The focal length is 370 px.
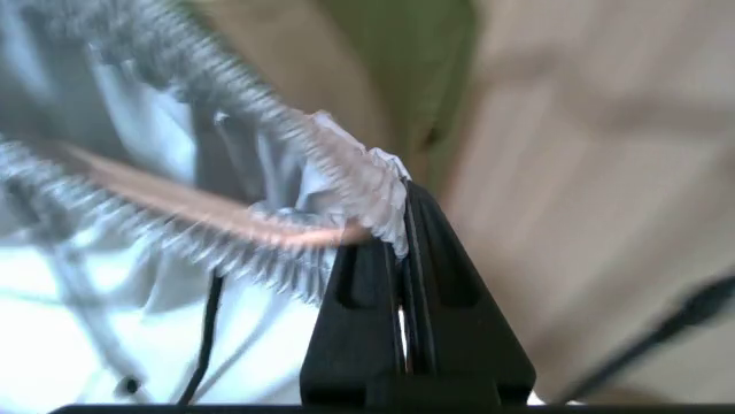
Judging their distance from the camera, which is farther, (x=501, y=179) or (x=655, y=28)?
(x=501, y=179)

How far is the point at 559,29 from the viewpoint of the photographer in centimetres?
44.4

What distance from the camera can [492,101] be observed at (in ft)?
1.735

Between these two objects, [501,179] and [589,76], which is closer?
[589,76]

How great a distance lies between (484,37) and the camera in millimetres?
475

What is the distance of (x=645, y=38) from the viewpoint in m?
0.427

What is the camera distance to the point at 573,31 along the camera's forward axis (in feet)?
1.449

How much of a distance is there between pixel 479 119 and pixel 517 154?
0.280 ft

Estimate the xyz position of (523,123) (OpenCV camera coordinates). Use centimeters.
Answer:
(22.6, -12.2, 53.9)

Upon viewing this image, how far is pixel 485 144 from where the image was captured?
1.899ft

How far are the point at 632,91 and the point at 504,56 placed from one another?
164mm

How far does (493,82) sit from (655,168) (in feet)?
0.878

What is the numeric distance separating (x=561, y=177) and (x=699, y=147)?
0.555 ft

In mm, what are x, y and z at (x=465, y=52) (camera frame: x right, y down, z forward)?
(130, -204, 490)

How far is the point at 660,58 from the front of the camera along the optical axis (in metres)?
0.437

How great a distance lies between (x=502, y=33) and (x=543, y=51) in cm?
5.6

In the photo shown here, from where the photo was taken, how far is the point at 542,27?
0.448m

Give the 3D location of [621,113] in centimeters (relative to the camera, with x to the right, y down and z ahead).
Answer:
(33.8, -12.6, 49.3)

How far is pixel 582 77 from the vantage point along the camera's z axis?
474 mm

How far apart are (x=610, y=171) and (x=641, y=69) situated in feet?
0.518
